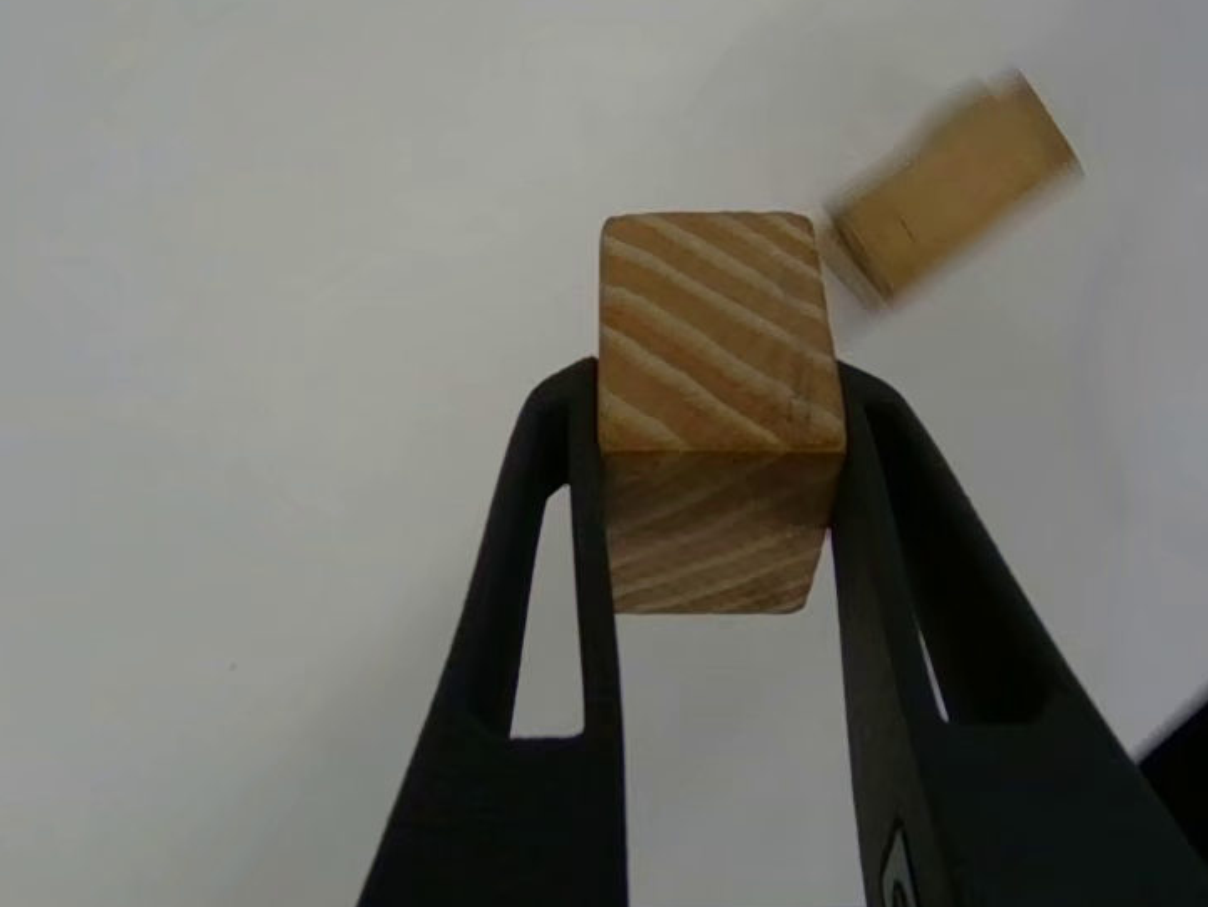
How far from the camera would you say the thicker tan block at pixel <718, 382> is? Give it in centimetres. 11.3 cm.
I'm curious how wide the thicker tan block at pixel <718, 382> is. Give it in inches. 1.0 in.
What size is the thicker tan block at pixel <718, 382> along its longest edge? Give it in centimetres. 4.8 cm.
